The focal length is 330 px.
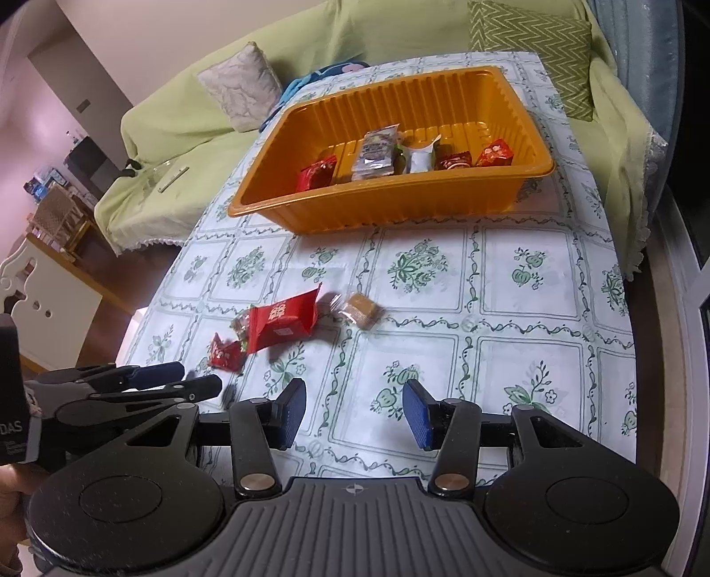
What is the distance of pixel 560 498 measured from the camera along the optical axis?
4.6 cm

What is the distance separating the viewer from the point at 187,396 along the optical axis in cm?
21.2

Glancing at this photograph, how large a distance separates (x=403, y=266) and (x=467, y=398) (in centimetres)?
11.7

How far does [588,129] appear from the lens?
0.707 meters

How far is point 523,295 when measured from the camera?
21.4 centimetres

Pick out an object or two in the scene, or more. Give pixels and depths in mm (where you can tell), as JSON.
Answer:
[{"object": "larger red packet", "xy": [282, 323], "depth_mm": 241}, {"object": "small red candy", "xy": [226, 352], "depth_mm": 261}, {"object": "clear-wrapped brown candy", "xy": [359, 310]}, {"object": "green-covered sofa", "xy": [186, 133], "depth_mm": 1634}, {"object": "orange tray", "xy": [390, 204], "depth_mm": 264}, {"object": "green-wrapped candy", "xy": [242, 326], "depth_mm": 272}]

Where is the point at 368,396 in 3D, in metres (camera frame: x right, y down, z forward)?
(0.009, 0.060, 0.217)

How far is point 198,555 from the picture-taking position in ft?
0.117

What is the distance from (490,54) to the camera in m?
0.431

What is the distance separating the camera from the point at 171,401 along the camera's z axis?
183 millimetres

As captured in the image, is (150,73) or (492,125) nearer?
(492,125)

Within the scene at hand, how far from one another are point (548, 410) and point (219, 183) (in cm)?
141.4

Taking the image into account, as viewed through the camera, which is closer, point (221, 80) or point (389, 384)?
point (389, 384)

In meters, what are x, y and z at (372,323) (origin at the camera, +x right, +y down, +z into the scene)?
(0.014, 0.012, 0.245)

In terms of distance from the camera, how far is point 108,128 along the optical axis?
226.8 cm

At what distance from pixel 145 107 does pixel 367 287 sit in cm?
230.3

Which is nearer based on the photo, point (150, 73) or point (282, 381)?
point (282, 381)

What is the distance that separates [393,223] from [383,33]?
3.738 ft
